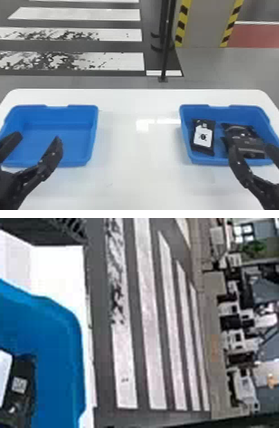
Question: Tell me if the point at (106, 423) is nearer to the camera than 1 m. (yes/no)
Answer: no

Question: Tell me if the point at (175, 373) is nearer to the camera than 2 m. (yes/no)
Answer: no

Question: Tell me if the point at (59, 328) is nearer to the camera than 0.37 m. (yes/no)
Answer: no

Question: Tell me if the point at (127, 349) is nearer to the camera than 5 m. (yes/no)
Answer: yes

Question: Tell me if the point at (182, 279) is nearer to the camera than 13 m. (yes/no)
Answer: yes

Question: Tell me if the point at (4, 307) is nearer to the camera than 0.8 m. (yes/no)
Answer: yes

